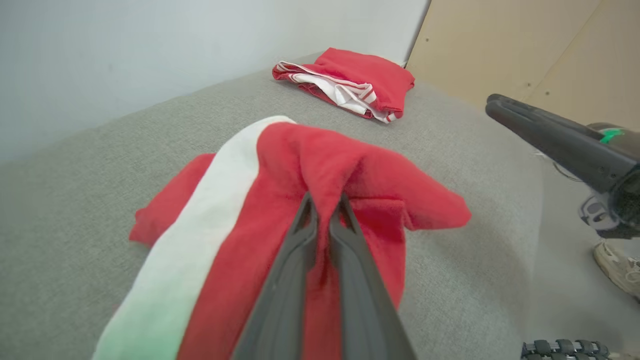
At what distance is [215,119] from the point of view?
11.76 inches

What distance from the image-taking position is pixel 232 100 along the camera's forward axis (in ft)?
1.111

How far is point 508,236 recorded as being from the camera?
269 mm

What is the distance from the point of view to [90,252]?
0.534ft

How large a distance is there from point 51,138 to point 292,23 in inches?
20.75

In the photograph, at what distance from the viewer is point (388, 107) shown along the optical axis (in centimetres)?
31.5

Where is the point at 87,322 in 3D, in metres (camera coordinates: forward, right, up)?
(0.135, -0.136, -0.089)

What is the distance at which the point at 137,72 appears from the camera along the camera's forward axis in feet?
1.273

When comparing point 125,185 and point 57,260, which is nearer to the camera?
point 57,260

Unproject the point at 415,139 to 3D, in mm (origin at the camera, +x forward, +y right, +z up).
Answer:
(356, 143, 49)

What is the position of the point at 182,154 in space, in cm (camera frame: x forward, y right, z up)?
(24.5, -13.7, 1.9)

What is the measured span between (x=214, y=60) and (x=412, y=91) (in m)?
0.405

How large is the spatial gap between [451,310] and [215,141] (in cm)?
27.5

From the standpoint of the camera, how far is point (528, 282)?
0.758ft

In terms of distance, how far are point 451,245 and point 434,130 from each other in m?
0.211

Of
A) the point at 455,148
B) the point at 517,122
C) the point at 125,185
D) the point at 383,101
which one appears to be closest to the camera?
the point at 517,122

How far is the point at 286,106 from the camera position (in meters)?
0.347

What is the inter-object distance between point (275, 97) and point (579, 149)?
0.330 metres

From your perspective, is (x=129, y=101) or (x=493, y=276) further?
(x=129, y=101)

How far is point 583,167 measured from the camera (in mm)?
129

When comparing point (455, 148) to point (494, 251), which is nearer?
point (494, 251)

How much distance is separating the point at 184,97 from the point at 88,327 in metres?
0.287

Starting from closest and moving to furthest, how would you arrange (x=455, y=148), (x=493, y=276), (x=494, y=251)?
(x=493, y=276) → (x=494, y=251) → (x=455, y=148)
